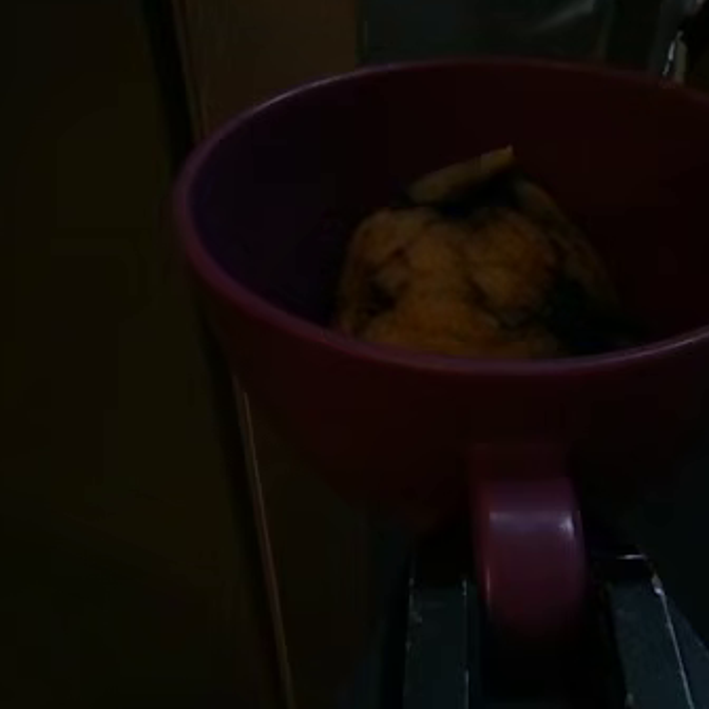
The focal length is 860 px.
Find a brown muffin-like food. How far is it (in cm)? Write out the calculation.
Position in the image: (469, 264)
Edges: (347, 253), (596, 253)
Size in pixels = 596 - 347 = 249 px
Real size ≈ 4.4 cm
Distance = focal length × real size / size in pixels = 860 × 4.4 / 249 = 15.2 cm
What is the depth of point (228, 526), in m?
0.43
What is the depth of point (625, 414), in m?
0.10
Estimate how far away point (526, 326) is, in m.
0.14
